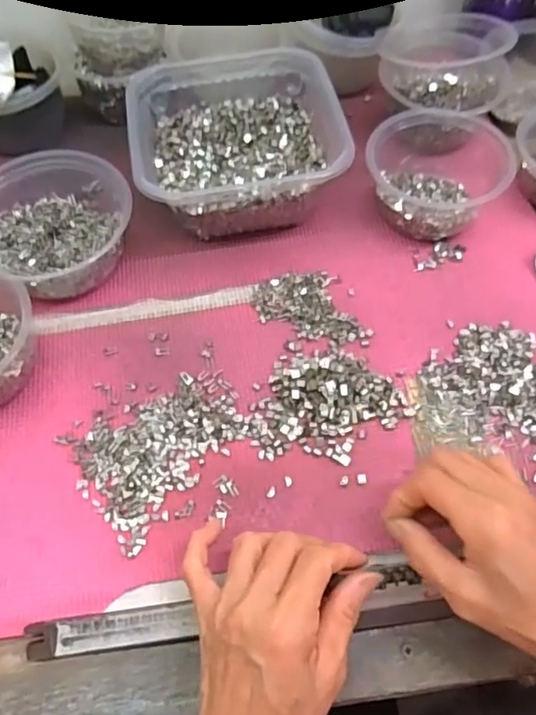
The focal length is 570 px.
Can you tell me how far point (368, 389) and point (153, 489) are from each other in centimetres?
16.6

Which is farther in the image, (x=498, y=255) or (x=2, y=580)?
(x=498, y=255)

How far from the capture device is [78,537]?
0.37 meters

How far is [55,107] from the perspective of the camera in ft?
1.87

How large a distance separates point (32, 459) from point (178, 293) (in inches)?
6.76

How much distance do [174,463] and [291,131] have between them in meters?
0.32

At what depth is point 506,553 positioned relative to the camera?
10.94 inches

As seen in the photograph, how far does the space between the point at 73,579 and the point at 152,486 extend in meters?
0.07

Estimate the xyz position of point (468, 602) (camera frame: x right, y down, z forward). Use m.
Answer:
(0.101, 0.124, 0.289)

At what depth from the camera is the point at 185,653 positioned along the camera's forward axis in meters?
0.34

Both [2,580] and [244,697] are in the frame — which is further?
[2,580]

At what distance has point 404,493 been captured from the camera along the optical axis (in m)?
0.33

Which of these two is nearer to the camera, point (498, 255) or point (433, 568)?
point (433, 568)

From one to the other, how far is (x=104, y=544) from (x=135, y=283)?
0.21 m

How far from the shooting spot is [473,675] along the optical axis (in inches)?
13.22

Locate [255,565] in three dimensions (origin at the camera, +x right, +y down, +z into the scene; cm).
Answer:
(-0.7, 11.7, 32.2)

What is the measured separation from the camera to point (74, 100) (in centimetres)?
57.4

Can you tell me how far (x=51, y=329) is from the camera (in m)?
0.46

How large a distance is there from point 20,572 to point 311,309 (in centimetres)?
27.5

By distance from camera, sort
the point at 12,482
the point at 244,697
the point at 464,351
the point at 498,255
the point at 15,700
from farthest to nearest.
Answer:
the point at 498,255, the point at 464,351, the point at 12,482, the point at 15,700, the point at 244,697

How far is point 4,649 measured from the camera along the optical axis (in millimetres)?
351

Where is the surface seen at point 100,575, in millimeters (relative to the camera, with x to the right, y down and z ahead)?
(-105, 137, 359)

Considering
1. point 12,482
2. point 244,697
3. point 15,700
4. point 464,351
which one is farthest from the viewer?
point 464,351
